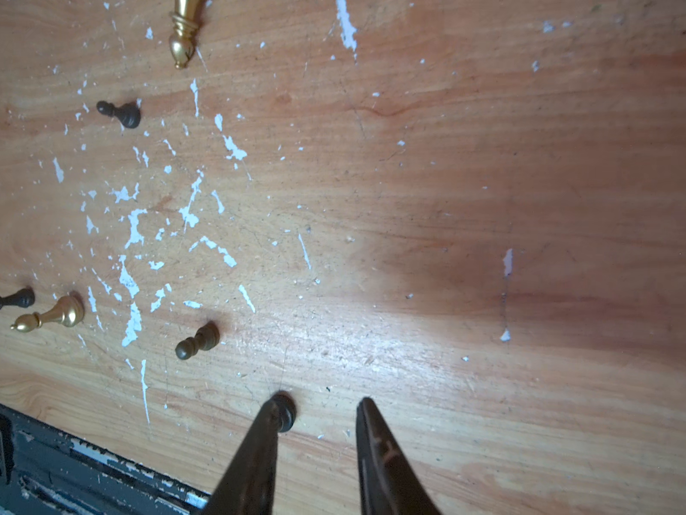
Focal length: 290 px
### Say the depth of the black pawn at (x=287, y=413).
183 mm

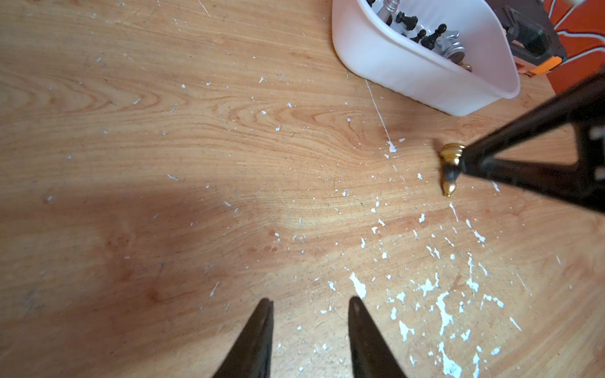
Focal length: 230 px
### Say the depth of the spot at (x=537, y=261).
290 mm

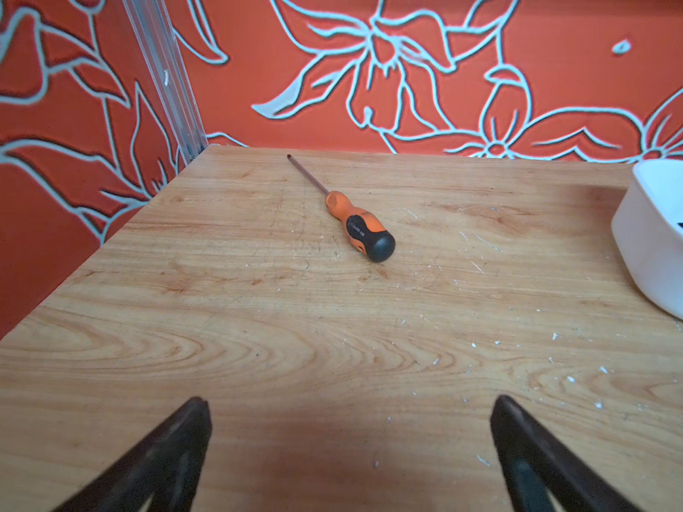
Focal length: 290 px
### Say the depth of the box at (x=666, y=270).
214 mm

